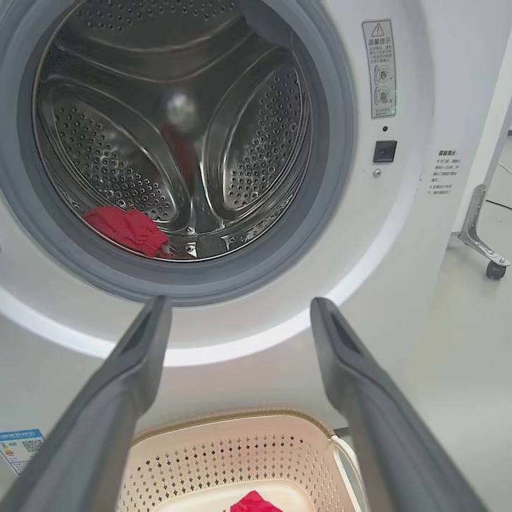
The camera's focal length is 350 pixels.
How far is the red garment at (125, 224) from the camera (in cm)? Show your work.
Actual size ≈ 9.0 cm
Opposite edges: (94, 208), (163, 244)
Size in the image = √((163 - 94)² + (244 - 208)²) = 78 px
Distance = focal length × actual size / size in the image = 350 × 9.0 / 78 = 40.4 cm
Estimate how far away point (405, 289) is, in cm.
39.6
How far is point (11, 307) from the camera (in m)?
0.334
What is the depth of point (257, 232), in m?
0.409
